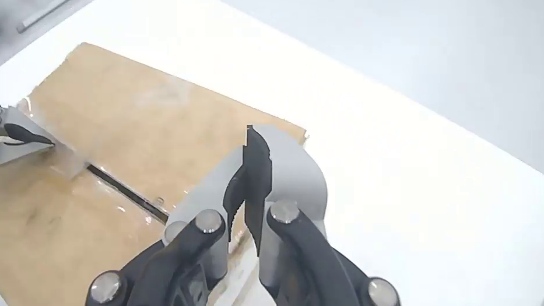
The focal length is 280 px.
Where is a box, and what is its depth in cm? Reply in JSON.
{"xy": [120, 124], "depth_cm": 27.6}
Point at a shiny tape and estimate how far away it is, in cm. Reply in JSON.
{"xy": [71, 165], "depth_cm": 26.3}
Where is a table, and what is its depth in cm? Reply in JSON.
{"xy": [412, 200], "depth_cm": 34.9}
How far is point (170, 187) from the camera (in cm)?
23.5
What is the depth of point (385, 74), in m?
1.231
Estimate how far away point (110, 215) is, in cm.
23.3
